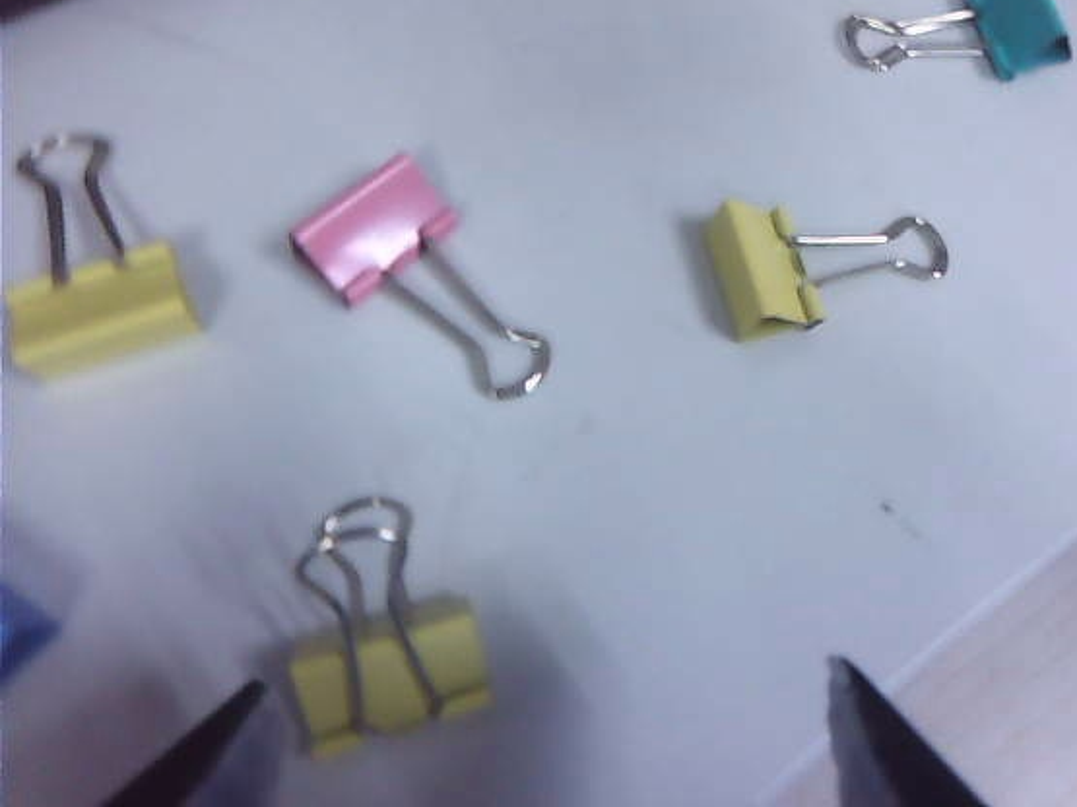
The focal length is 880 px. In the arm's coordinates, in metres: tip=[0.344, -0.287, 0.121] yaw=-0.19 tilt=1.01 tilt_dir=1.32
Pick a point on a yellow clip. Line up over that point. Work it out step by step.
Yellow clip: pixel (92, 313)
Spot straight below the gripper: (544, 732)
Gap right in the picture ≈ -0.074 m
Gap up in the picture ≈ 0.056 m
Picture right, in the arm's axes = (cos(yaw), sin(yaw)) = (cos(-0.19), sin(-0.19)) = (0.982, -0.189)
Picture up, in the arm's axes = (-sin(yaw), cos(yaw)) = (0.189, 0.982)
Move = gap right * picture right + gap up * picture up = -0.074 * (0.982, -0.189) + 0.056 * (0.189, 0.982) = (-0.062, 0.069) m
Target = tip + move = (0.344, -0.287) + (-0.062, 0.069) = (0.282, -0.218) m
Length of the move = sqrt((-0.062)^2 + 0.069^2) = 0.093 m
Lined up already (within 0.02 m)? 0.093 >= 0.02, so no
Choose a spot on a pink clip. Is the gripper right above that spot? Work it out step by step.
Pink clip: pixel (377, 225)
Spot straight below the gripper: (544, 732)
Gap right in the picture ≈ -0.034 m
Gap up in the picture ≈ 0.078 m
Picture right, in the arm's axes = (cos(yaw), sin(yaw)) = (cos(-0.19), sin(-0.19)) = (0.982, -0.189)
Picture up, in the arm's axes = (-sin(yaw), cos(yaw)) = (0.189, 0.982)
Move = gap right * picture right + gap up * picture up = -0.034 * (0.982, -0.189) + 0.078 * (0.189, 0.982) = (-0.019, 0.083) m
Target = tip + move = (0.344, -0.287) + (-0.019, 0.083) = (0.325, -0.204) m
Length of the move = sqrt((-0.019)^2 + 0.083^2) = 0.085 m
Lined up (within 0.02 m)? 0.085 >= 0.02, so no
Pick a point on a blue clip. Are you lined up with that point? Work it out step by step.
Blue clip: pixel (1011, 10)
Spot straight below the gripper: (544, 732)
Gap right in the picture ≈ 0.092 m
Gap up in the picture ≈ 0.148 m
Picture right, in the arm's axes = (cos(yaw), sin(yaw)) = (cos(-0.19), sin(-0.19)) = (0.982, -0.189)
Picture up, in the arm's axes = (-sin(yaw), cos(yaw)) = (0.189, 0.982)
Move = gap right * picture right + gap up * picture up = 0.092 * (0.982, -0.189) + 0.148 * (0.189, 0.982) = (0.118, 0.128) m
Target = tip + move = (0.344, -0.287) + (0.118, 0.128) = (0.462, -0.159) m
Length of the move = sqrt(0.118^2 + 0.128^2) = 0.174 m
Lined up (within 0.02 m)? 0.174 >= 0.02, so no
